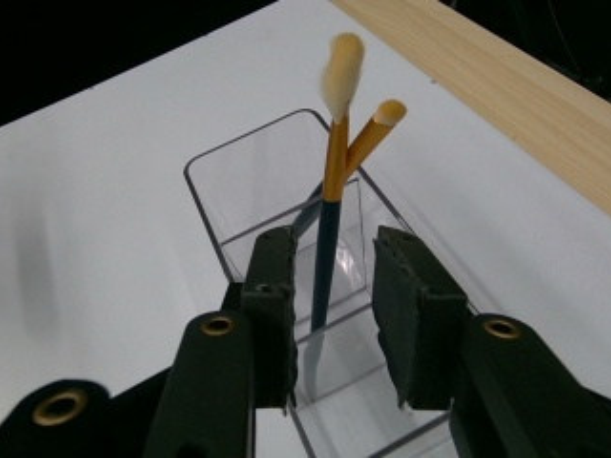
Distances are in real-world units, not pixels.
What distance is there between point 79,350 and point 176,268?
74 millimetres

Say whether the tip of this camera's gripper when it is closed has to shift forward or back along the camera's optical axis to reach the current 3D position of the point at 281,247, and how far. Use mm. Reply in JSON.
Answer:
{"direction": "back", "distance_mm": 18}

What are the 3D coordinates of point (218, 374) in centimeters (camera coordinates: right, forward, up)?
(-1.2, 5.9, -2.1)

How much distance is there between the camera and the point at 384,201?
14.4 cm

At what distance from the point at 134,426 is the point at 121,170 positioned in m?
0.299

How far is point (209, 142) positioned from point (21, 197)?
0.517 feet

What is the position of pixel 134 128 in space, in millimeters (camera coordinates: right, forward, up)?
(-147, 352, 86)

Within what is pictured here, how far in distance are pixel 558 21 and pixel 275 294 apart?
1.441 m

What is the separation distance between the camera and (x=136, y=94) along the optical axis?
1.245ft

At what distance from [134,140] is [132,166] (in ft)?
0.104

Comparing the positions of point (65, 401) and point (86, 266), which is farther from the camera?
point (86, 266)

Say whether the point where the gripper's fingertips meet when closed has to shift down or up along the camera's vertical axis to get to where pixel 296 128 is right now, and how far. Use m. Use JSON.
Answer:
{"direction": "up", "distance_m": 0.051}

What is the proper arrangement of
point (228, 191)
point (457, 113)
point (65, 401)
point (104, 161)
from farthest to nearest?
point (104, 161)
point (457, 113)
point (228, 191)
point (65, 401)

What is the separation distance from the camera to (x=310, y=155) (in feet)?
0.648

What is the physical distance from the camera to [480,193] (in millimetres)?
262

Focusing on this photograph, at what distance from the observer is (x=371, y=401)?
20.2cm

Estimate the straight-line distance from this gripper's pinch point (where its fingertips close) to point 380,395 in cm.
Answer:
12.1

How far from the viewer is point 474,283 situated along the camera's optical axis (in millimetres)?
230

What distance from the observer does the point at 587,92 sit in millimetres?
325

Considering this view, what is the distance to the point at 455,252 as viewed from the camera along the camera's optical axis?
24.2 centimetres

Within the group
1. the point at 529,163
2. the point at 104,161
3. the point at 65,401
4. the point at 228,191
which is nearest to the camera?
the point at 65,401

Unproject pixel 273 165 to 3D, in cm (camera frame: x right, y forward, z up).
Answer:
(-1.5, 19.2, 3.0)

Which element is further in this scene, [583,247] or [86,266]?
[86,266]

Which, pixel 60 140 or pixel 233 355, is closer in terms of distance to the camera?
pixel 233 355

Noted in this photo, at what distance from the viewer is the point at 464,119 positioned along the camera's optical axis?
298mm

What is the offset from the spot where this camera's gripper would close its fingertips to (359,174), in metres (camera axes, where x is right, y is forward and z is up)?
(0.014, 0.038, 0.026)

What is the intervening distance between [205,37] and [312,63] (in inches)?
5.14
